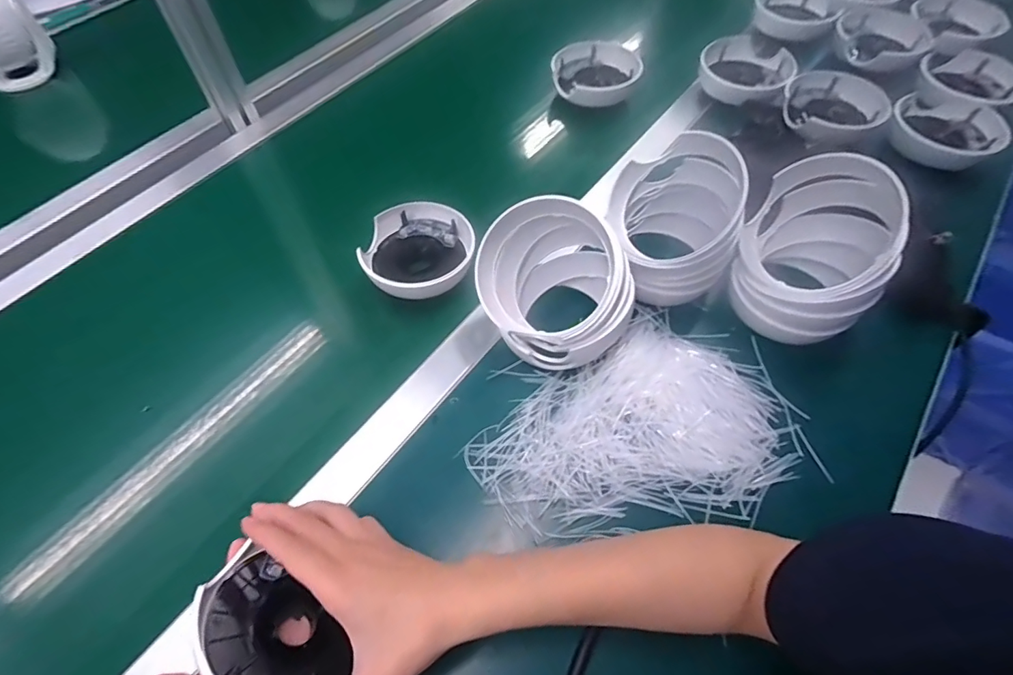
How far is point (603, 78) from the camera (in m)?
0.67
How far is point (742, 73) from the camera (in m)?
0.65
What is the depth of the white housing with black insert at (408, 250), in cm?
52.5
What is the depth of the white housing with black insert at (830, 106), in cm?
61.4
